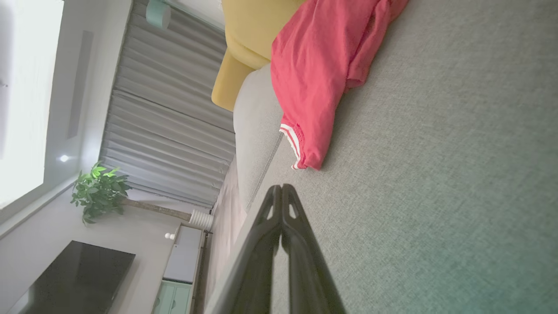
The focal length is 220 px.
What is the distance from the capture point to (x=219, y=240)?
2.586 meters

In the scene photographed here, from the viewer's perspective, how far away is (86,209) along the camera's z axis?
2.748 m

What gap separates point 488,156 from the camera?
0.108m

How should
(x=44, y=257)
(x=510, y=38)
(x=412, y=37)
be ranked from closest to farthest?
(x=510, y=38) < (x=412, y=37) < (x=44, y=257)

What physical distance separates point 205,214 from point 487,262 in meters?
3.655

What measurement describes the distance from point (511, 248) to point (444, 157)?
0.186 ft

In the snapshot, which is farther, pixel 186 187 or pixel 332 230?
pixel 186 187

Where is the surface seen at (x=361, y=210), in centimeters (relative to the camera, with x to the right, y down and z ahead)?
(6.5, 2.9, 16.9)

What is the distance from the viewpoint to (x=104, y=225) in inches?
109.91

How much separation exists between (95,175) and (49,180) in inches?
25.49

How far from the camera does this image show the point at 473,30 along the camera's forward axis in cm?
13.4

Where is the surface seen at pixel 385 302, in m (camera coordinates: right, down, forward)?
(0.066, 0.080, 0.132)

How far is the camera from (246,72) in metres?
2.548

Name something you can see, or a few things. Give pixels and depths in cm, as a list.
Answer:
- potted plant (98,191): 281.1 cm

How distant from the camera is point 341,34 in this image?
8.48 inches

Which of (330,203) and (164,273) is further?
(164,273)

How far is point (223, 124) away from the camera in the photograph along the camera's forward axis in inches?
142.20

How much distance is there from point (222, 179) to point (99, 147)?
196.9cm
